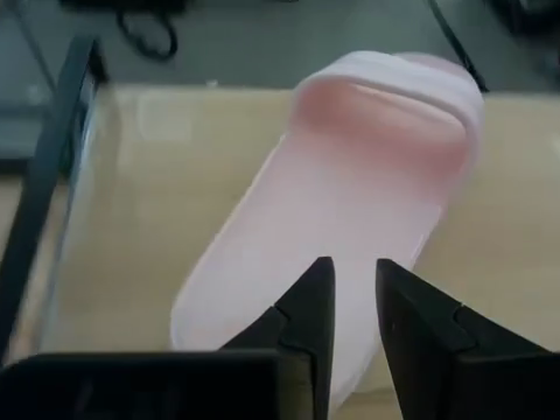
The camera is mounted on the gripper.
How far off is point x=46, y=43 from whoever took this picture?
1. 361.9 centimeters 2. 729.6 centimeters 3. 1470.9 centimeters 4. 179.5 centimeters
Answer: 4
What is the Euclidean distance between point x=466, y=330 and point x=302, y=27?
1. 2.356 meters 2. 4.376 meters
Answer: 1
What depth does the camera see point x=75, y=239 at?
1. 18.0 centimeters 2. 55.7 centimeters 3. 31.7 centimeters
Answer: 3
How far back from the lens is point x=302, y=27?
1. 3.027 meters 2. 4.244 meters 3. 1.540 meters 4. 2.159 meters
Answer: 4
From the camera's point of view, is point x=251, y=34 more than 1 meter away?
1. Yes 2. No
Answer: 1
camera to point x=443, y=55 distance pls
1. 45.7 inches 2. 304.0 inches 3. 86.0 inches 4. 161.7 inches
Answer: 3
